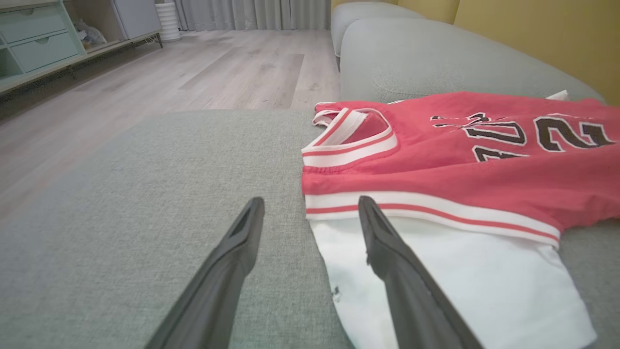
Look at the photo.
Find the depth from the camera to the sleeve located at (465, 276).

127 mm

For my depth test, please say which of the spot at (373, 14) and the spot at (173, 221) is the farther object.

the spot at (373, 14)

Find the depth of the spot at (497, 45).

722 mm

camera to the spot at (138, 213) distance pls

187 mm

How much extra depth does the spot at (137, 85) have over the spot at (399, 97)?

1000 mm

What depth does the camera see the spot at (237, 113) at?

340 mm

